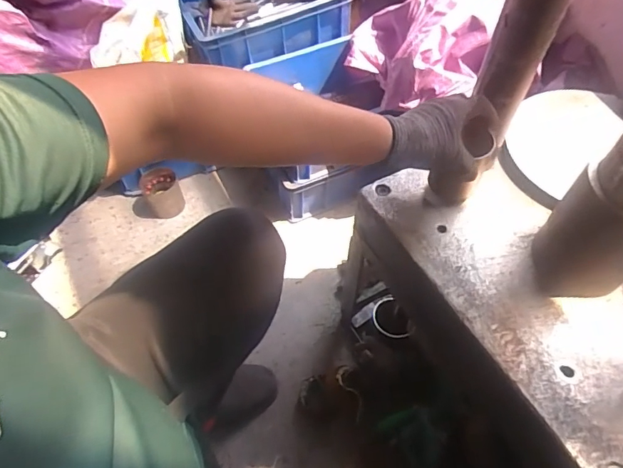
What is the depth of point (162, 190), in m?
1.14
